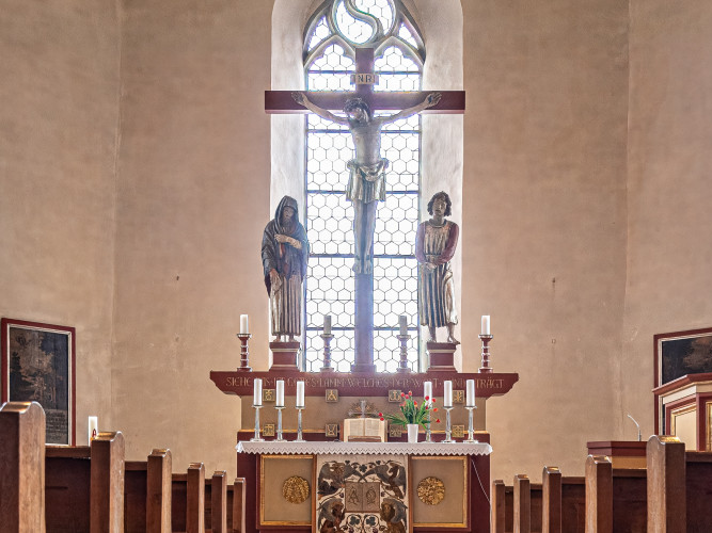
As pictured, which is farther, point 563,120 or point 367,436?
point 563,120

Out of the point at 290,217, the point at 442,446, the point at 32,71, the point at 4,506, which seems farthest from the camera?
the point at 32,71

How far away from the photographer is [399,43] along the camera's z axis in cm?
1477

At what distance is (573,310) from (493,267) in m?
0.95

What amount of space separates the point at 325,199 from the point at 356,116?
3.39 meters

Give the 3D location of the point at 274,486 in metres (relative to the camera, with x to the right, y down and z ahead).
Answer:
(-0.58, 1.57, 9.30)

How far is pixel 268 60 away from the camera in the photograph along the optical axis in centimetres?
1389

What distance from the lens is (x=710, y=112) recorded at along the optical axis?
12.9m

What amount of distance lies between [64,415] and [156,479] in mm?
7514

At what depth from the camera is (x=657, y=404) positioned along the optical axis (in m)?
11.7

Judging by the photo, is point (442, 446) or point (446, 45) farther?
point (446, 45)

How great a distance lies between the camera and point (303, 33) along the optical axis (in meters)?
14.8

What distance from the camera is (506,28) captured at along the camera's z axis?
1385 cm

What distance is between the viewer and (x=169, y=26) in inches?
547

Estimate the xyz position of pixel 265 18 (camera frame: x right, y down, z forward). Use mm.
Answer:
(-969, -2657, 13960)

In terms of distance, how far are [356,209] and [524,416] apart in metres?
3.41

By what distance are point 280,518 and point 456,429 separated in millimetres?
1645

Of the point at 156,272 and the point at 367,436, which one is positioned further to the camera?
the point at 156,272

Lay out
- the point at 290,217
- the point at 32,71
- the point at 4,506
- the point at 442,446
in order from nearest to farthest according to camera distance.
the point at 4,506 → the point at 442,446 → the point at 290,217 → the point at 32,71

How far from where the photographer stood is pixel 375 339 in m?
14.4

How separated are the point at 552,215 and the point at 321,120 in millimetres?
2885

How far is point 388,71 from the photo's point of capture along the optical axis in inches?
582

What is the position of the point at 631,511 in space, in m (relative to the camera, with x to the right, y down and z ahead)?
(1.15, 1.02, 5.39)
